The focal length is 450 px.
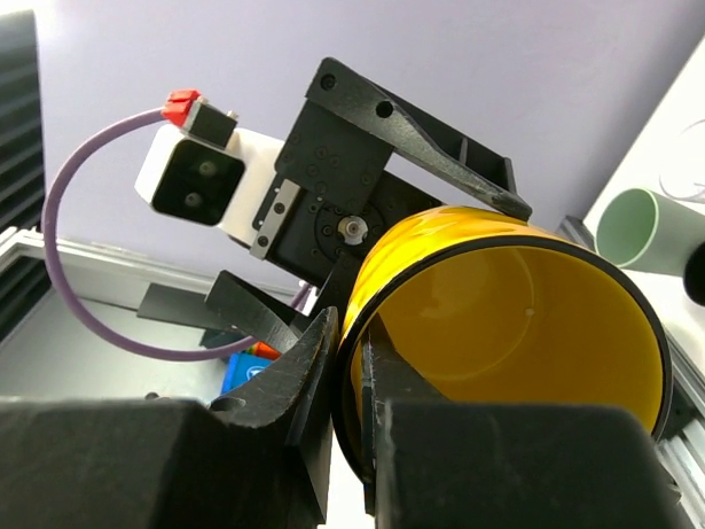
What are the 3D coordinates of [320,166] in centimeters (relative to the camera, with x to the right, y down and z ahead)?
(-1.6, -4.9, 22.7)

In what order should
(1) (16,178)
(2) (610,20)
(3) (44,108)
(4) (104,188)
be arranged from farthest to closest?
(1) (16,178), (4) (104,188), (3) (44,108), (2) (610,20)

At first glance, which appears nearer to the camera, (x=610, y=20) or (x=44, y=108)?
(x=610, y=20)

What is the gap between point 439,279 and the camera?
0.636ft

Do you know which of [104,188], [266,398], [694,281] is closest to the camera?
[266,398]

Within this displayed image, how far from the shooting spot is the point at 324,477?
0.280 ft

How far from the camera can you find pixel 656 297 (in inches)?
21.87

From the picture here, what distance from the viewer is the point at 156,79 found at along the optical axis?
0.66m

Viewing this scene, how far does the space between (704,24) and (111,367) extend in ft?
9.61

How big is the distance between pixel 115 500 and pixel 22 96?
3.14 m

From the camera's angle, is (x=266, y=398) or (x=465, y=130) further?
(x=465, y=130)

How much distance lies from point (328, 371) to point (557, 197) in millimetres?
761

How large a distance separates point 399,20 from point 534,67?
0.21m

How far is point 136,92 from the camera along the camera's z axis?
672mm

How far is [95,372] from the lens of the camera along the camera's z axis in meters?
2.60

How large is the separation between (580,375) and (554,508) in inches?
5.89

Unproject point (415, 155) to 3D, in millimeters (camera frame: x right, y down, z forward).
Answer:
(25, -44, 180)

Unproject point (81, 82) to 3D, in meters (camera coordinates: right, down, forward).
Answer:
(-0.398, -0.268, 0.666)

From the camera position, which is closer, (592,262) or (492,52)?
(592,262)

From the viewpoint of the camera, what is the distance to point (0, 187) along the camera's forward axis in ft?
8.20

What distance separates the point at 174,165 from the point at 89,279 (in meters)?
2.96

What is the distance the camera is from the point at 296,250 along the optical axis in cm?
24.8

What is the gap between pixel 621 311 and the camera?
0.14 meters
